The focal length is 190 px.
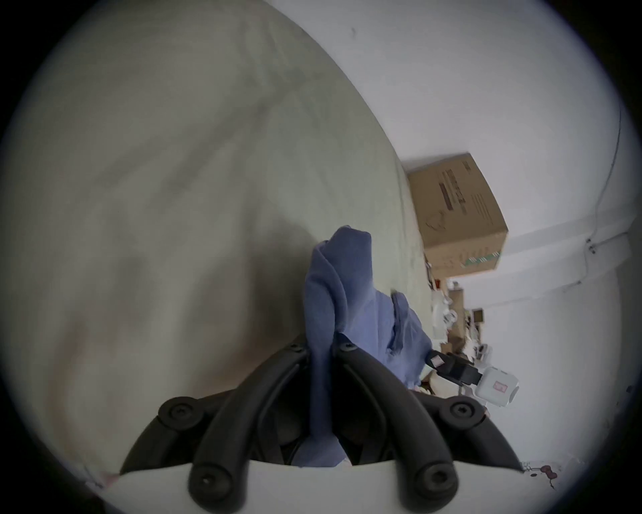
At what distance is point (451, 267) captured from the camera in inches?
40.17

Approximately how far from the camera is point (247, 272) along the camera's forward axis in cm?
14.1

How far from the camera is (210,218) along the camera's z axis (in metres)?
0.12

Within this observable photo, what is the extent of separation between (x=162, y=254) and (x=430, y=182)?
1304mm

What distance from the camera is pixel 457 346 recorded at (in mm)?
1355

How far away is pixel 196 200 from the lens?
0.12 meters

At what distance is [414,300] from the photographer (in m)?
0.55

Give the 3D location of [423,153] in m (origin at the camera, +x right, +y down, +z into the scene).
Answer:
(0.653, -0.666, 0.987)

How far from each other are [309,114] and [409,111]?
2.885 feet

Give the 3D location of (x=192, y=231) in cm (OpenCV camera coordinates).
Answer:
(-8.9, -1.8, 11.1)

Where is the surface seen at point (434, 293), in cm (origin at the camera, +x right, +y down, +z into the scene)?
(62.5, 19.9, 91.8)

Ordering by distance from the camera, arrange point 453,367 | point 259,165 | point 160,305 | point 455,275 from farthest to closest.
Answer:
point 455,275, point 453,367, point 259,165, point 160,305

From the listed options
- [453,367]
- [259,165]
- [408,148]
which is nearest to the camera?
[259,165]

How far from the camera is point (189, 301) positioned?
10.1 cm

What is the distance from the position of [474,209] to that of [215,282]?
113.9cm

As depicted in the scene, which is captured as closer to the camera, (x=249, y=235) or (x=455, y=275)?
(x=249, y=235)

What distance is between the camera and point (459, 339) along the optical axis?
1376 millimetres

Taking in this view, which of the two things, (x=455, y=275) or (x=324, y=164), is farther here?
(x=455, y=275)

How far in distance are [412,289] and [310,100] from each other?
0.57 metres

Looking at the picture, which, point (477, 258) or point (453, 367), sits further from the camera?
point (477, 258)

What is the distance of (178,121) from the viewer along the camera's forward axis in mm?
102

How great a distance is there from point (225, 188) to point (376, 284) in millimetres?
277

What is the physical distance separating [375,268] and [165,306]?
12.33 inches
